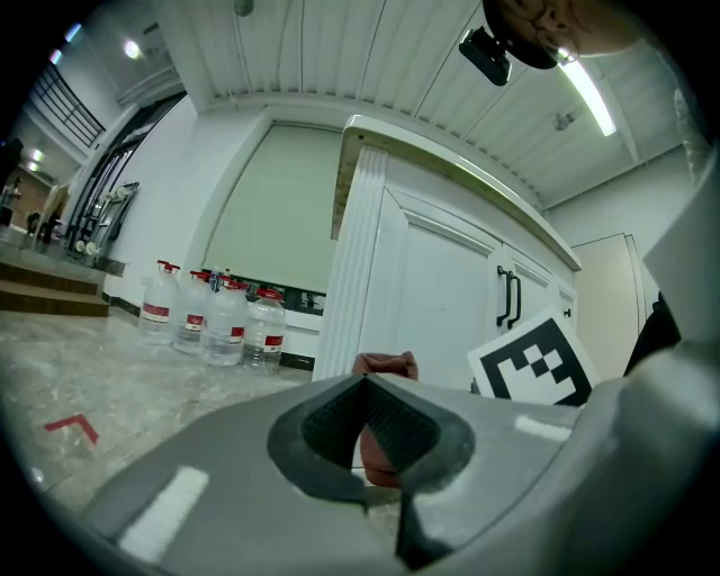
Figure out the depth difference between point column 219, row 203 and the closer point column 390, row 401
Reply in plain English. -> Seen from the camera, point column 219, row 203 lies further off than point column 390, row 401 by about 46.8 inches.
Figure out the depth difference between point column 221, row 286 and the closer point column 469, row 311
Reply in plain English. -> Seen from the camera, point column 221, row 286 lies further off than point column 469, row 311 by about 25.0 inches.
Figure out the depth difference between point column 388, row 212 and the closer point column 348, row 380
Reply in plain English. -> Seen from the camera, point column 388, row 212 lies further off than point column 348, row 380 by about 5.9 inches.
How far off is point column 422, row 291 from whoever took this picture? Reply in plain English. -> The camera's distance to point column 422, row 291 comes out to 9.8 inches.
